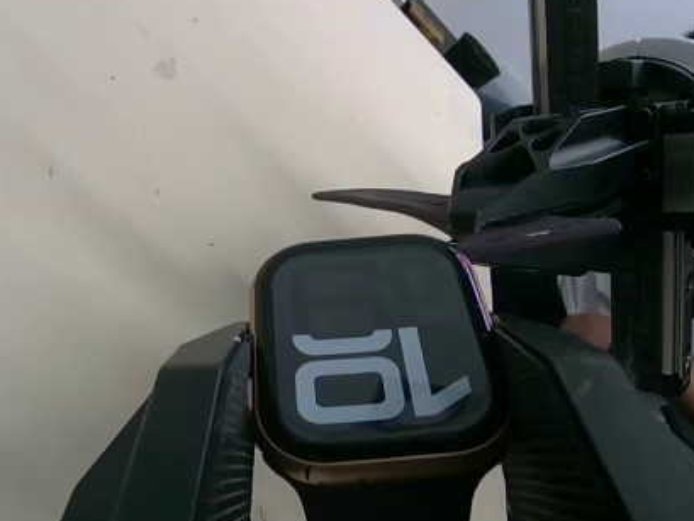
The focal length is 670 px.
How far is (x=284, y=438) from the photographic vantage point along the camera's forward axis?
85 millimetres

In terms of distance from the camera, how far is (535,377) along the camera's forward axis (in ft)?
0.27

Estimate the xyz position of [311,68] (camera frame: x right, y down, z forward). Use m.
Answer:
(-0.023, -0.113, 0.400)

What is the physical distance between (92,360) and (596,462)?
13.9 centimetres

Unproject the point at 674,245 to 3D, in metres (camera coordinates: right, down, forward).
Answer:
(0.083, -0.004, 0.176)

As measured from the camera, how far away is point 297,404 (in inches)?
3.47

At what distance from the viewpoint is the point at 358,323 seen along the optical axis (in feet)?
0.32

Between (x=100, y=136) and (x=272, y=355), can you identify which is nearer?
(x=272, y=355)

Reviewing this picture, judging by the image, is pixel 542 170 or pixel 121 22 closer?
pixel 542 170

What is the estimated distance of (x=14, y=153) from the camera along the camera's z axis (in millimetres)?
189

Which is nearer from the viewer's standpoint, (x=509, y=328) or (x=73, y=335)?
(x=509, y=328)

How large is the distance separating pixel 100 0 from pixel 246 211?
0.11 m

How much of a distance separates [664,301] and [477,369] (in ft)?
0.36

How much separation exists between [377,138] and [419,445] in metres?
0.34

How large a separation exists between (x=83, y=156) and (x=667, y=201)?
0.17 meters

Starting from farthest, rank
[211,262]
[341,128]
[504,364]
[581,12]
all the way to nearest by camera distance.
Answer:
1. [341,128]
2. [211,262]
3. [581,12]
4. [504,364]

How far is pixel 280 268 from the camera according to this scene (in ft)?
0.35

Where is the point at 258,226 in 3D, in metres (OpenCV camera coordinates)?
(-0.036, -0.013, 0.262)

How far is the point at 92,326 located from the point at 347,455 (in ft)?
0.37

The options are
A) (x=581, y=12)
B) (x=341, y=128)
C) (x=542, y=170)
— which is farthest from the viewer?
(x=341, y=128)

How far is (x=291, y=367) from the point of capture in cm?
9.3

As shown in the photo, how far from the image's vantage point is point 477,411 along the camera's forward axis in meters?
0.09

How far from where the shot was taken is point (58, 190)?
19.4 centimetres
